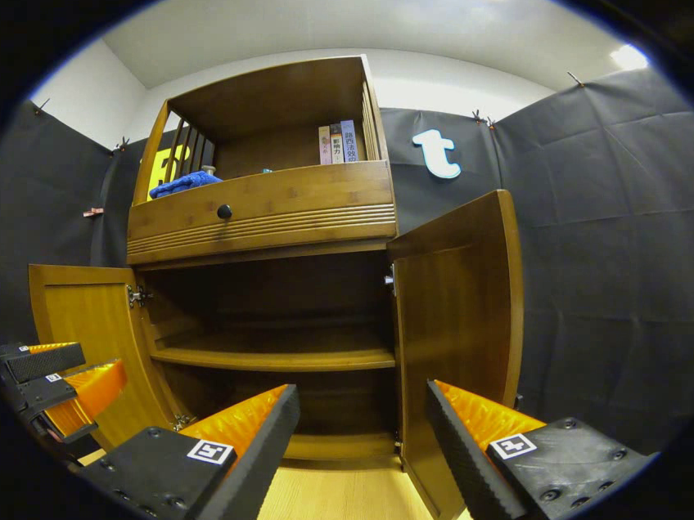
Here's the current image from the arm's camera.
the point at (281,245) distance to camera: 16.4 in
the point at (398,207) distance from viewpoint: 39.8 in
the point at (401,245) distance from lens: 13.4 in
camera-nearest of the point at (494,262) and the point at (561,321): the point at (494,262)
